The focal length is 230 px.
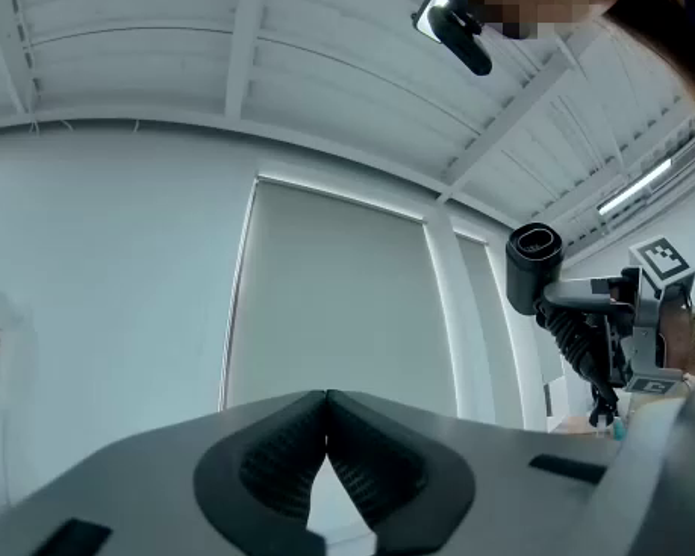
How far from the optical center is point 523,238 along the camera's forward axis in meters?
0.24

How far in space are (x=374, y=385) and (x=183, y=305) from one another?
3.852 ft

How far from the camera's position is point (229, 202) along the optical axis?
125.2 cm

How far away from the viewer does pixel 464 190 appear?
220.4cm

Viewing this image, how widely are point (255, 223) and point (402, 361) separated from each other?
4.462 ft

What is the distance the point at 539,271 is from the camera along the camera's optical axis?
22.5cm

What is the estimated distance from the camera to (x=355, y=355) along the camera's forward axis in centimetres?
136.3

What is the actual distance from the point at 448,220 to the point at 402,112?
3.653 feet

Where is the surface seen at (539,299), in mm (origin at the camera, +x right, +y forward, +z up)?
(242, 244, -25)

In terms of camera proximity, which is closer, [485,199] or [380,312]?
[380,312]

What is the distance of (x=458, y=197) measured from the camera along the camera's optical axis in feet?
7.14

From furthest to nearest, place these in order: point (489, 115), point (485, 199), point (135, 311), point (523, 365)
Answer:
point (485, 199)
point (523, 365)
point (489, 115)
point (135, 311)

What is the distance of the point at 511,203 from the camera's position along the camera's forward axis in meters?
2.53

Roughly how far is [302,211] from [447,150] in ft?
4.78

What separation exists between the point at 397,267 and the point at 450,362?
879 mm

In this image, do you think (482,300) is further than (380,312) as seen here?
Yes

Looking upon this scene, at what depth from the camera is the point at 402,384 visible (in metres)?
1.43

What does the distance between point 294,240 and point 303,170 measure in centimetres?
55.8

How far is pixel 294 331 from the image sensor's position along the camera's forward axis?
1259 millimetres

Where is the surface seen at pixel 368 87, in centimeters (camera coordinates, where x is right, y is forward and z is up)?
(17.2, 133.9, 133.8)

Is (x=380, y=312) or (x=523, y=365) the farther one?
(x=523, y=365)

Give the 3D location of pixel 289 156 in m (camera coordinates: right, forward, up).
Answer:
(-0.424, 1.580, 0.924)

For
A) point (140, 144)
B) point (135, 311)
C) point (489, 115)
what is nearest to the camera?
point (135, 311)
